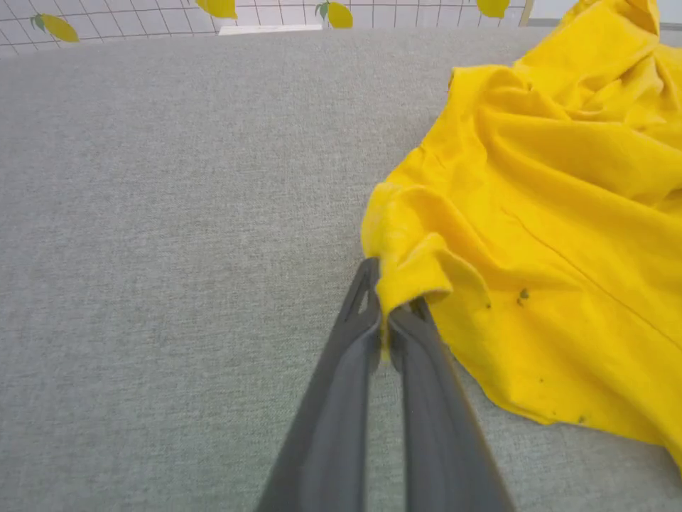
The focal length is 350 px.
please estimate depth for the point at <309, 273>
6.5 inches, roughly.
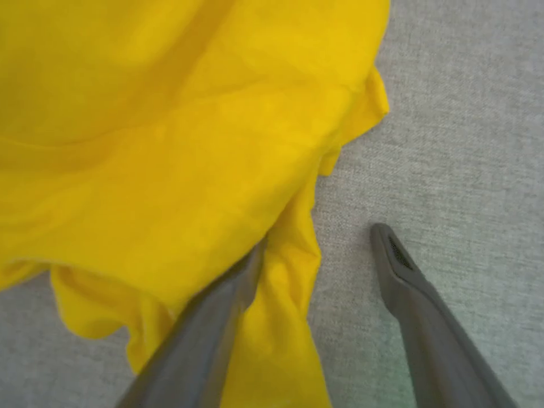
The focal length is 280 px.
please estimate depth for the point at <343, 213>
4.1 inches, roughly.
